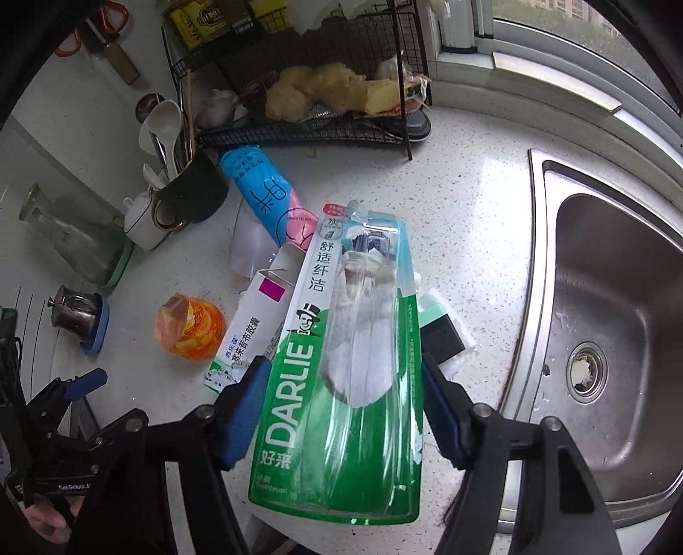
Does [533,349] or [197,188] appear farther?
[197,188]

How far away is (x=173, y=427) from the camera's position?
0.220 ft

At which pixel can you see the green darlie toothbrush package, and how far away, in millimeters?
(341, 384), 102 millimeters

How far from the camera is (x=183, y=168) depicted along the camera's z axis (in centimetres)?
27.9

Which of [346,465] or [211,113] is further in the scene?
[211,113]

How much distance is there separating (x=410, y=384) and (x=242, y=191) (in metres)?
0.203

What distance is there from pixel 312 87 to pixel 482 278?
0.289 meters

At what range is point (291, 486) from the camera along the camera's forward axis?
7.3cm

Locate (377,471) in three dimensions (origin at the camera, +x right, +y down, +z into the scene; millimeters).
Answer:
(12, 65, 77)

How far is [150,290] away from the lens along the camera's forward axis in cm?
33.1

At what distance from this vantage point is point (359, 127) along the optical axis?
0.269m

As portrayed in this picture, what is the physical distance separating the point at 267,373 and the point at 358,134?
292 millimetres

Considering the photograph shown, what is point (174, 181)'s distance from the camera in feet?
0.905

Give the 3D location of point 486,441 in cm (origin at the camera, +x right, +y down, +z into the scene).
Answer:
(4.3, 4.5, 6.0)

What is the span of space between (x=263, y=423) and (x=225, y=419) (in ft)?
0.074

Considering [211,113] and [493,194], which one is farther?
[211,113]

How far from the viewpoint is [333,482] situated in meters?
0.075

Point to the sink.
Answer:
[618,341]

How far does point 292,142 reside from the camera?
35.3cm
